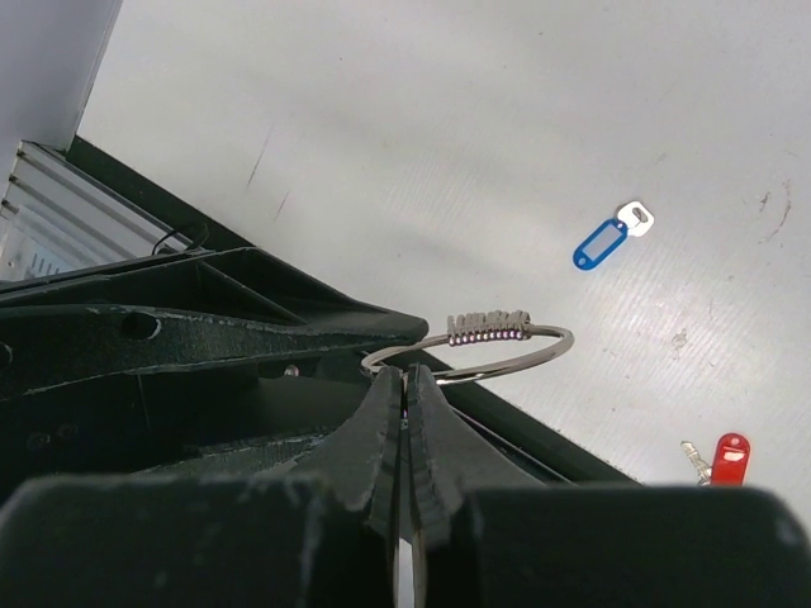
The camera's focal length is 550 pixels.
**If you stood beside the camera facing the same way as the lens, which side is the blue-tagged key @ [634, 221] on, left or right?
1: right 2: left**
1

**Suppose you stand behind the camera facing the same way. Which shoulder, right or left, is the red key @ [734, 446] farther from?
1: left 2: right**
1

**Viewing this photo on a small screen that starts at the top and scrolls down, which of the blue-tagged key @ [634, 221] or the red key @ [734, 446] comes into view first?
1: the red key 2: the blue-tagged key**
2

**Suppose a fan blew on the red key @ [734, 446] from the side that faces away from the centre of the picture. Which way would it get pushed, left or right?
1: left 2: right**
1

